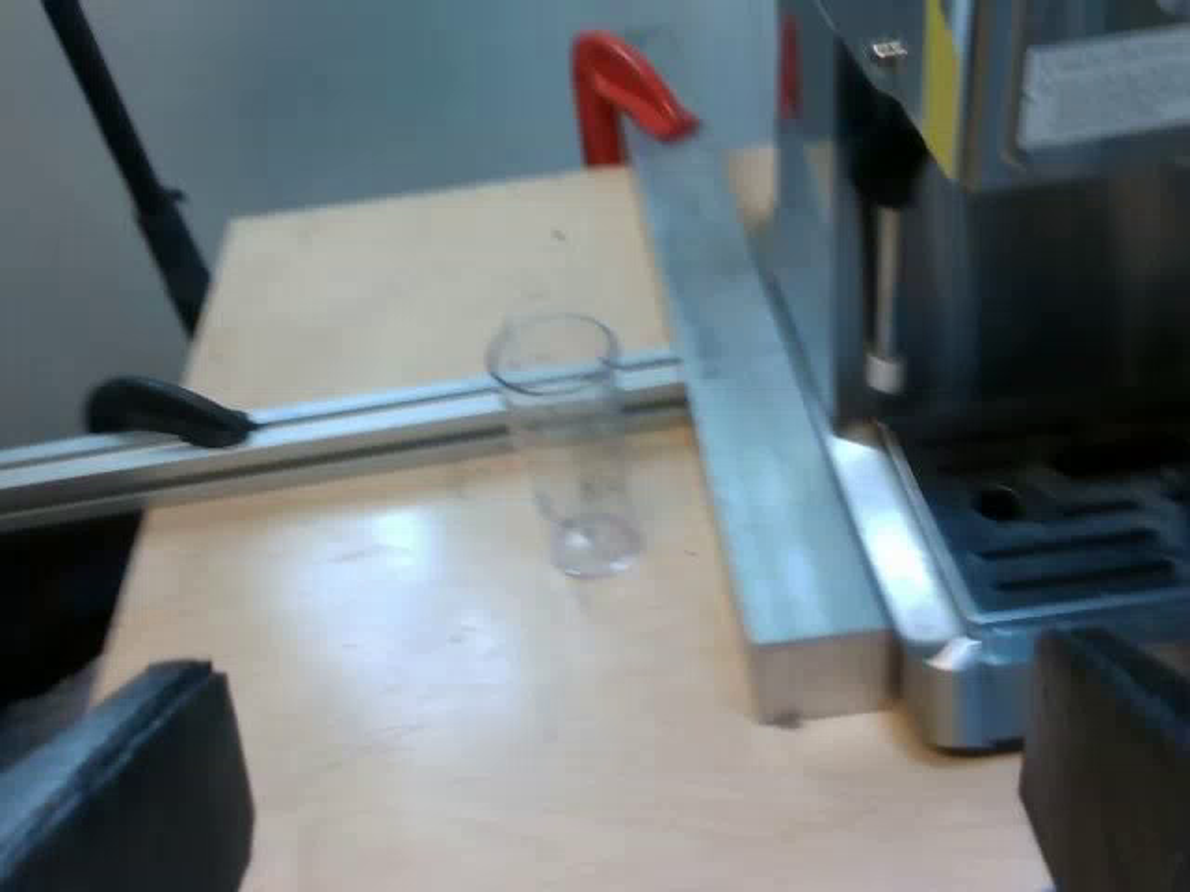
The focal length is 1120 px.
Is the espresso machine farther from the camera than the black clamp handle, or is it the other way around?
The black clamp handle
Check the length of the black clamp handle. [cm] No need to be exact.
9 cm
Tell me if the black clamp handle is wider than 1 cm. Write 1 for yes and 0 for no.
1
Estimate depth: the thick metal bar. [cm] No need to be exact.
48 cm
